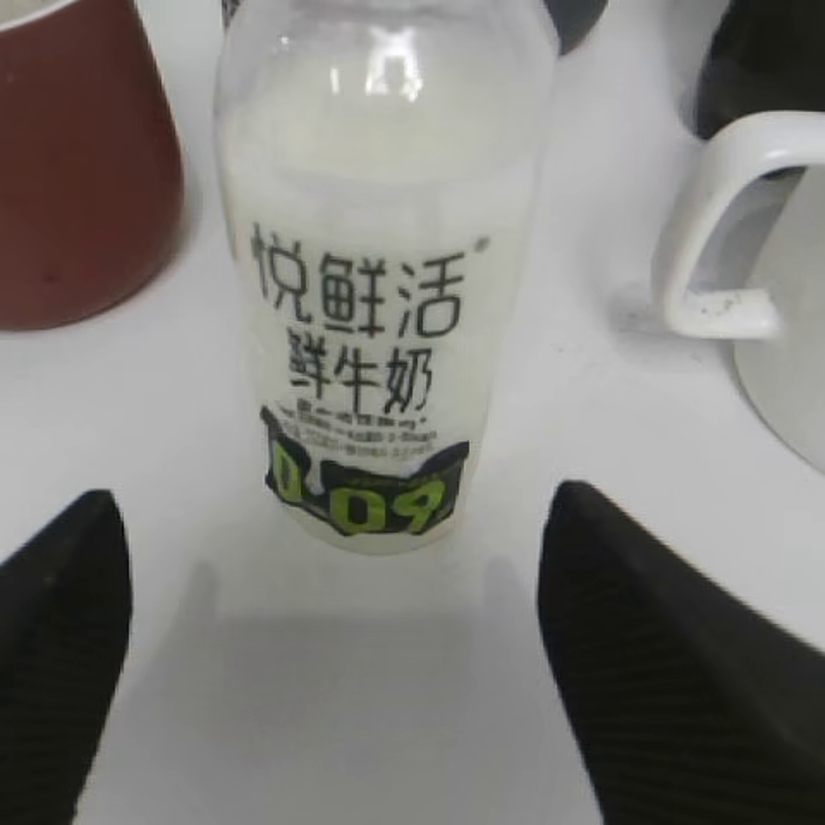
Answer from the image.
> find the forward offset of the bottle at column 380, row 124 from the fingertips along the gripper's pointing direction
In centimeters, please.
1.6 centimeters or so.
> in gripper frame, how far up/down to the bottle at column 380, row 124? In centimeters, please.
Go 5.8 centimeters up.
